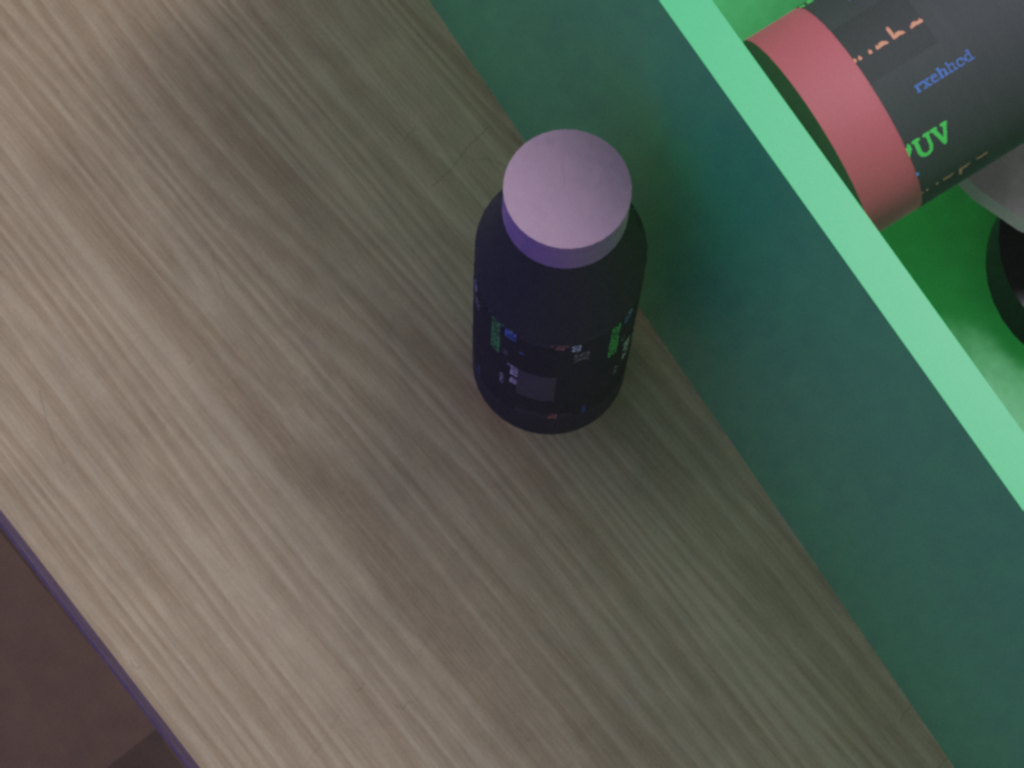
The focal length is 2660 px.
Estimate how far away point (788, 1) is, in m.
0.77
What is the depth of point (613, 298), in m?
0.65
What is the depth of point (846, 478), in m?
0.65
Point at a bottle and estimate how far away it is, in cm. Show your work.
Pixel: (557, 284)
Edges: (474, 279), (641, 284)
Apparent span = √((641 − 474)² + (284 − 279)²) = 167 px
Physical span ≈ 4.1 cm
Distance from the camera = focal length × physical span / apparent span = 2660 × 4.1 / 167 = 65.3 cm
